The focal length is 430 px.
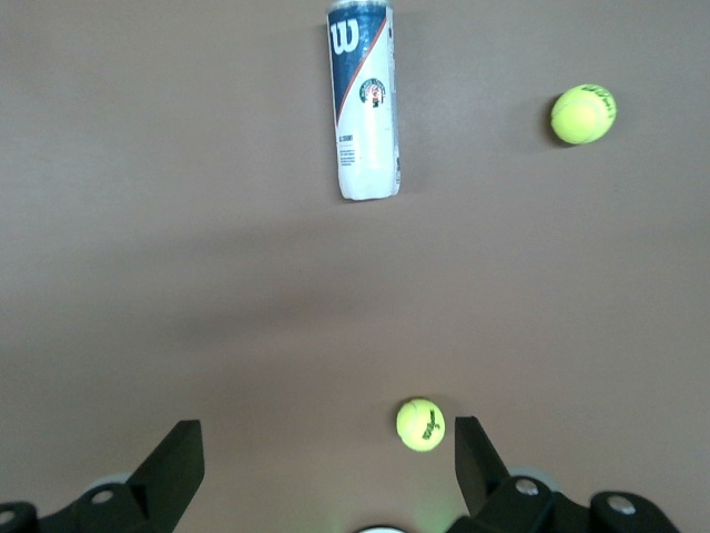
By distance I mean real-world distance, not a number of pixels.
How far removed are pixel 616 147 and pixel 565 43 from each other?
14.2 centimetres

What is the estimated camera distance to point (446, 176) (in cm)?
54.7

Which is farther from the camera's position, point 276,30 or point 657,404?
point 657,404

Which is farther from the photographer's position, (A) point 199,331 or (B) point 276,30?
(A) point 199,331

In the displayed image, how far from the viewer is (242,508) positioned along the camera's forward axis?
0.689m

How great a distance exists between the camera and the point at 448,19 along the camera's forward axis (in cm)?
49.7

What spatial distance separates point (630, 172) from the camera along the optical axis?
54.2 cm

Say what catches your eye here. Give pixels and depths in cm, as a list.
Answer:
- tennis can (363, 100): 47.0 cm

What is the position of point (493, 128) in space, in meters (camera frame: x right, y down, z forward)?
(0.167, -0.173, 0.529)

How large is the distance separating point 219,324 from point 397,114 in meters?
0.371

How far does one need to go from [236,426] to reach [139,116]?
1.490 feet

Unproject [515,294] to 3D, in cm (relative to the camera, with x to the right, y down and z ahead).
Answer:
(21.6, 3.6, 58.8)

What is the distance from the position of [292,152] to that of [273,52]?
117mm

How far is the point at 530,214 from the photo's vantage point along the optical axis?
1.832 ft

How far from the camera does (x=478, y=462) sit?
119 millimetres

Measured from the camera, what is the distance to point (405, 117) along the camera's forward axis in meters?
0.529

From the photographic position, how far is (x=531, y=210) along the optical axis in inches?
21.93

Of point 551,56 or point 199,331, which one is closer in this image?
point 551,56
